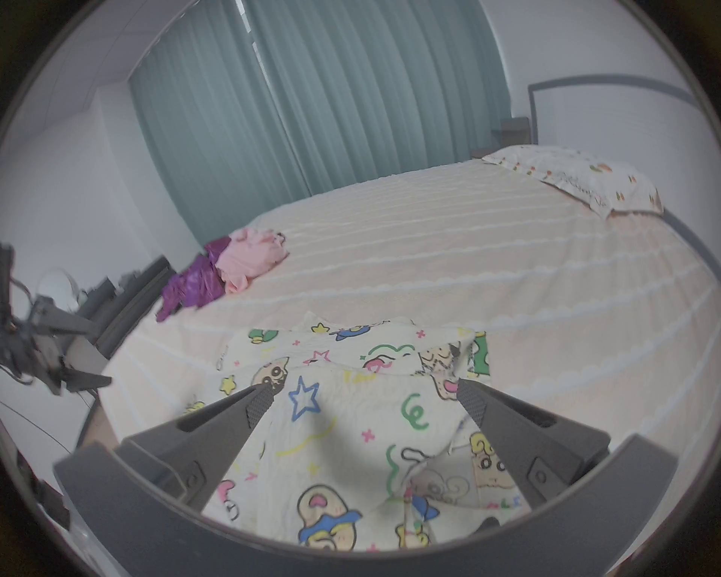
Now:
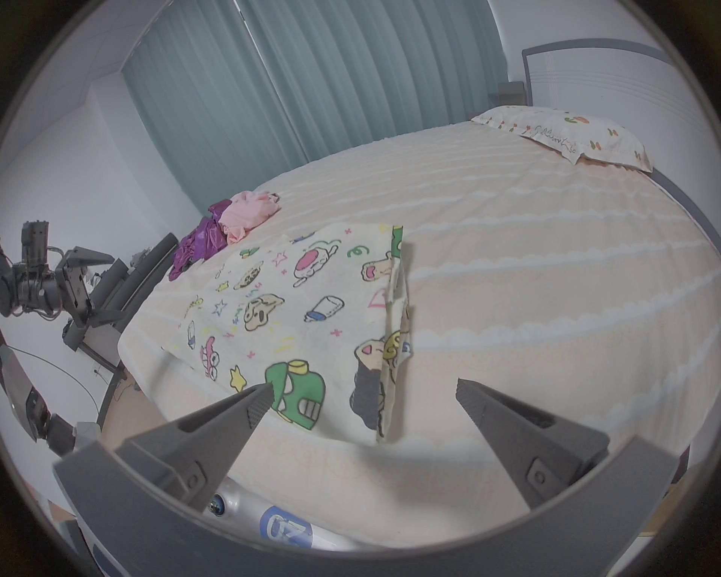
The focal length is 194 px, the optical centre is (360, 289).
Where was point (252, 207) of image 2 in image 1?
[256, 253]
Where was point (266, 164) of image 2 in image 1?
[266, 193]
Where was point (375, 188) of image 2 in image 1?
[411, 246]
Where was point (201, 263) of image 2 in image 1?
[193, 312]
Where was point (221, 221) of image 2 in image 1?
[218, 265]
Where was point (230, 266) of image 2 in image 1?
[237, 352]
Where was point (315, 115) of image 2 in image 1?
[320, 146]
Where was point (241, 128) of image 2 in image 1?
[243, 153]
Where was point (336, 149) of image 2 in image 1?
[339, 182]
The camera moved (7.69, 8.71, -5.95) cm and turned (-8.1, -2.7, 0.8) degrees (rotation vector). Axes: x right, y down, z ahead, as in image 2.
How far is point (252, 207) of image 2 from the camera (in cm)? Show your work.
In image 1: (256, 253)
Lens distortion: too large to triangulate
Depth by eye ≈ 49.6 cm
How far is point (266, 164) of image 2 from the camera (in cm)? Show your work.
In image 1: (266, 193)
Lens distortion: too large to triangulate
Depth by eye ≈ 145.2 cm
